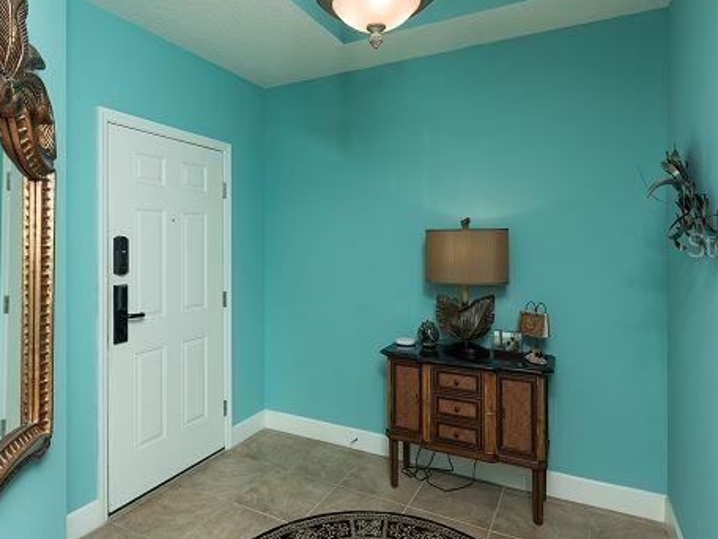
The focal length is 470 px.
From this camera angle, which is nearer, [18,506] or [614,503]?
[18,506]

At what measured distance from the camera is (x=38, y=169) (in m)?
1.42

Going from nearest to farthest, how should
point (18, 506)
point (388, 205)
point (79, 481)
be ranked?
point (18, 506), point (79, 481), point (388, 205)

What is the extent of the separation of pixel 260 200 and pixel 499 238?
182 centimetres

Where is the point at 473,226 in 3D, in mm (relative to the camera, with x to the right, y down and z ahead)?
(683, -268, 2883)

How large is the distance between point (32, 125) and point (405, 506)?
2421 millimetres

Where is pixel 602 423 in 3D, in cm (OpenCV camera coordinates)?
(129, 81, 265)

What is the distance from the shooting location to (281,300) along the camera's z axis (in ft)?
11.6

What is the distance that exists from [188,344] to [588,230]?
7.94 feet

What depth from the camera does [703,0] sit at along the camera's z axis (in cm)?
176

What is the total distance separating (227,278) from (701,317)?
8.44 feet

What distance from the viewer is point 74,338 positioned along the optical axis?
7.24 feet

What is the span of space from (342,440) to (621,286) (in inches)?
78.6

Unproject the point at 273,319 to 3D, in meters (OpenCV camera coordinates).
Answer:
(-0.66, 0.37, 3.58)

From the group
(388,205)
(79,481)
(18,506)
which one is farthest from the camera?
(388,205)

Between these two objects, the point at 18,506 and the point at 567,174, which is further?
the point at 567,174

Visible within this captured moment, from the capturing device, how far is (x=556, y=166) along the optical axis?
2679mm

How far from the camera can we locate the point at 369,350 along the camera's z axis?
3.24m

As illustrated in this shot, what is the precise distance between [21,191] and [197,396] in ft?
6.32

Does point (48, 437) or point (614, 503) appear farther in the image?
point (614, 503)

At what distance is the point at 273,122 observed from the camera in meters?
3.48

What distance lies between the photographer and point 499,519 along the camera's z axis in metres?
2.50

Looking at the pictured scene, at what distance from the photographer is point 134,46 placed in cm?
243
